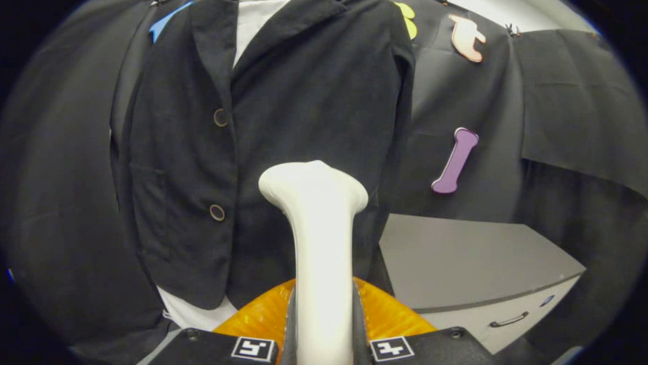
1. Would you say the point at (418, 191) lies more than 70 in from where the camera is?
No.
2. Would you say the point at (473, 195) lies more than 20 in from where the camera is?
Yes.
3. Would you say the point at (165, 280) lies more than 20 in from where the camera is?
No.
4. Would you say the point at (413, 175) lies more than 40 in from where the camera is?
No.
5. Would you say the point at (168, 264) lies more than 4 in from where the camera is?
Yes.
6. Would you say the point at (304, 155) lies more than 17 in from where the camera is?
No.
